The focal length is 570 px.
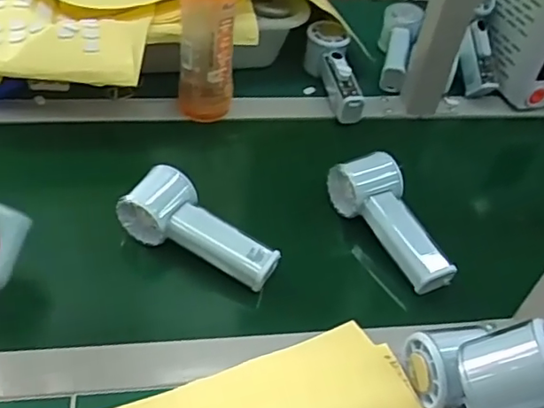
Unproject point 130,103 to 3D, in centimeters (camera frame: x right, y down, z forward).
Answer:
(-17.6, -12.6, 69.8)

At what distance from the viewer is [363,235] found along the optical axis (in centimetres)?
58.0

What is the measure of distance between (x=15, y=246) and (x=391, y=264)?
0.341m

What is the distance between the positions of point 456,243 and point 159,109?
0.430m

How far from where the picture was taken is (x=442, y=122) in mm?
742

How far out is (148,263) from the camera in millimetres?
557

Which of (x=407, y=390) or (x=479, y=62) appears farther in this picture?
(x=479, y=62)

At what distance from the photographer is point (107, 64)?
0.583 meters

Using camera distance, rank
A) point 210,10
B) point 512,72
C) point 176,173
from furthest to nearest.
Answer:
1. point 512,72
2. point 210,10
3. point 176,173

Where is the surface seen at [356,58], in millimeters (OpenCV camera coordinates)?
(113, -195, 765)

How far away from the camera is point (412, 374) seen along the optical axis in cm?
45.5

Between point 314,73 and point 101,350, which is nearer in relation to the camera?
point 101,350

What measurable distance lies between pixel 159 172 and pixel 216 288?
124 millimetres

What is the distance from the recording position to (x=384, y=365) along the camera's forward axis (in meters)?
0.462

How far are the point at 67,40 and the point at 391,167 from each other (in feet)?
1.181

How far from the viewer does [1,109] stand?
2.167 feet

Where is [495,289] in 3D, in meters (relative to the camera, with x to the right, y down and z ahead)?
(0.283, 0.109, 0.741)

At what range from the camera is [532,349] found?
357mm

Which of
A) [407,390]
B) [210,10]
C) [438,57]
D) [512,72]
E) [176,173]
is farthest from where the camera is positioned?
[512,72]

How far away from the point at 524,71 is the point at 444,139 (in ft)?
0.408

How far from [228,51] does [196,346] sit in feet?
1.038

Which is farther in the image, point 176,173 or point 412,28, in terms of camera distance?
point 412,28

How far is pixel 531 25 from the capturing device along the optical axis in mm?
706
